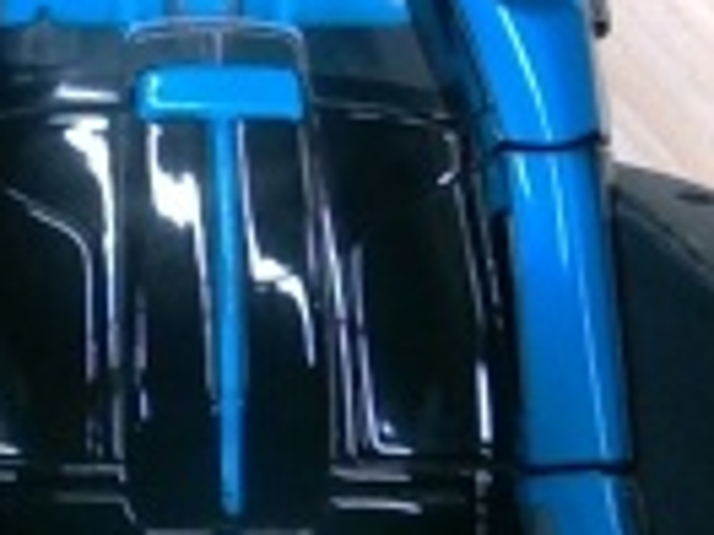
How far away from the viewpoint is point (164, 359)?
3.20 inches

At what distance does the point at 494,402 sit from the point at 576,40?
2.7cm

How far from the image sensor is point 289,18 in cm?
8.6

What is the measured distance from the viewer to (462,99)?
0.287ft

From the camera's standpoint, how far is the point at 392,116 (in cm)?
8.6

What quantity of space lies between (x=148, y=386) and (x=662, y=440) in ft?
0.118

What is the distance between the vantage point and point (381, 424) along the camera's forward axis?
84 millimetres

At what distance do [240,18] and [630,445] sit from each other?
0.132 ft

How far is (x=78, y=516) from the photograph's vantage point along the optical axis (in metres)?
0.081

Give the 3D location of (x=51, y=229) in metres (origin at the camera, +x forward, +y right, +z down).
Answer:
(0.082, -0.022, -0.003)

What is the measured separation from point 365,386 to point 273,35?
2.6cm

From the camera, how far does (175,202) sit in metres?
0.082

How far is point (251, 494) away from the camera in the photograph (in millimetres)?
82

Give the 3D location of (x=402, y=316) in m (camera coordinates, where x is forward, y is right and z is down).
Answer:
(0.085, 0.003, 0.003)

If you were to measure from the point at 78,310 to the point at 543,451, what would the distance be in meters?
0.033

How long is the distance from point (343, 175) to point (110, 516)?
29mm

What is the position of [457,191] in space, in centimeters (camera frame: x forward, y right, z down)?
(8.7, 0.7, -0.5)

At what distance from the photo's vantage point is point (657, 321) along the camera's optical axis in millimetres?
88
